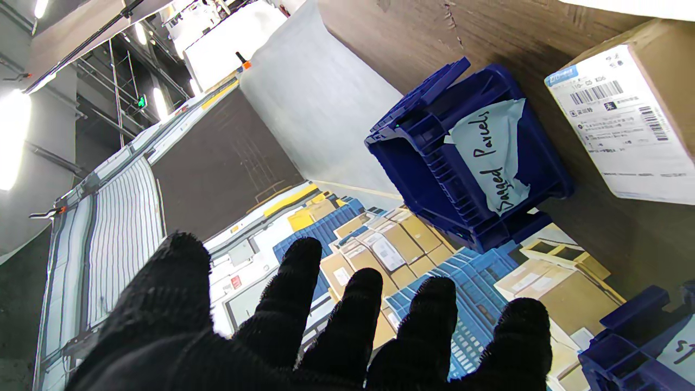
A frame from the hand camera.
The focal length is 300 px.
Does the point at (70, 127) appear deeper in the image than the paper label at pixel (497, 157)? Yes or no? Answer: Yes.
